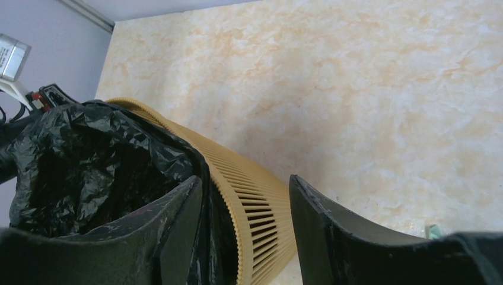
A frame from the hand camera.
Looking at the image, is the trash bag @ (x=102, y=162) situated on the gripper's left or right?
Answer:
left
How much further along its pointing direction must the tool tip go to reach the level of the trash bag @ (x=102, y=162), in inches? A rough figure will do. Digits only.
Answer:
3
